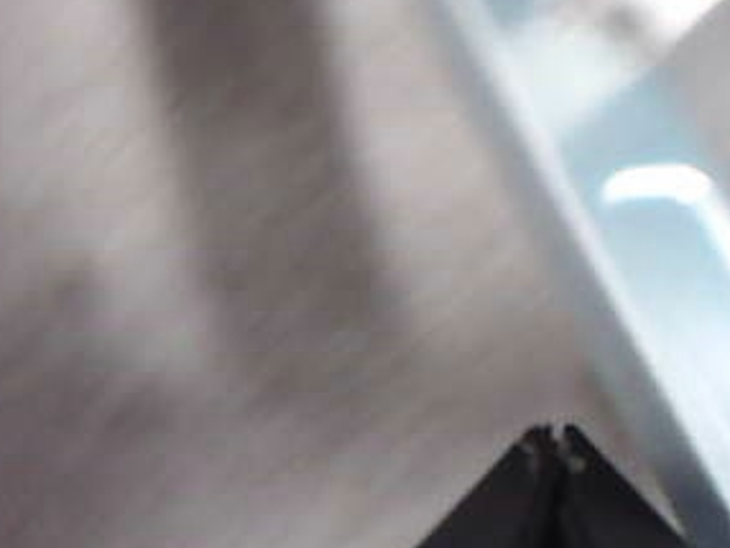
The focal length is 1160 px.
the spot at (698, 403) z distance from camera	0.137 metres
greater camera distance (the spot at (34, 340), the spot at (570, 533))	The spot at (34, 340)
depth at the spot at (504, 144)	0.145 metres
